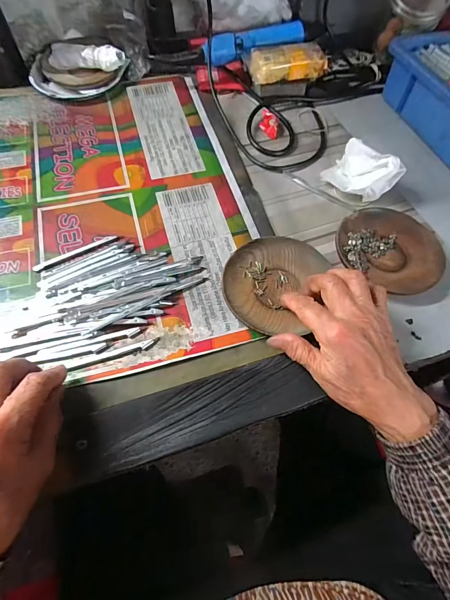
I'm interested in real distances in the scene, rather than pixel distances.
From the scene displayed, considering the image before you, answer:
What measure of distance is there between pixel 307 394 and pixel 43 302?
263 mm

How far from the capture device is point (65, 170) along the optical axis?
17.01 inches

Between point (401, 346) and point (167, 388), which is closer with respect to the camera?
point (167, 388)

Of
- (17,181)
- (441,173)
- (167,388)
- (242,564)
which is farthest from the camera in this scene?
(242,564)

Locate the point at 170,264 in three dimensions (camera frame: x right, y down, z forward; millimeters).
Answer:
(-57, -37, 360)

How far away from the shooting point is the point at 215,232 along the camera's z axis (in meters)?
0.394

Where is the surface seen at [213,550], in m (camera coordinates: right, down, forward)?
(-0.026, 0.556, 0.760)

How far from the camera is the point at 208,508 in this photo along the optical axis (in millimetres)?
796

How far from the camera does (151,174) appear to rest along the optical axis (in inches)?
17.16

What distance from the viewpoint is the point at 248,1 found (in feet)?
1.663

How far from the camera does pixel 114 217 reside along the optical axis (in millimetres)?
399

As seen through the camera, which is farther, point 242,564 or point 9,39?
point 242,564

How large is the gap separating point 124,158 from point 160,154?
1.84 inches

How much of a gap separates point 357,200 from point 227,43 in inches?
11.64

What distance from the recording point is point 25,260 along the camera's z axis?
0.362 meters

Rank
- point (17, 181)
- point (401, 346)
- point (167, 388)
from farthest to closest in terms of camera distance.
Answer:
point (17, 181) → point (401, 346) → point (167, 388)

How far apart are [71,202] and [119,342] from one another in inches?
7.71

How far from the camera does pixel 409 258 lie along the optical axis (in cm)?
38.7

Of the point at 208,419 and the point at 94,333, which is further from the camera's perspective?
the point at 94,333

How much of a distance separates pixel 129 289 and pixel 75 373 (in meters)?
0.091

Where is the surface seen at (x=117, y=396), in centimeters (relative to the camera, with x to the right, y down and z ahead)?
(-9.2, 8.3, 29.5)

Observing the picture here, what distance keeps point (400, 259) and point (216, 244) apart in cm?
20.8

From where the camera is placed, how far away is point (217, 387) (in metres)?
0.298
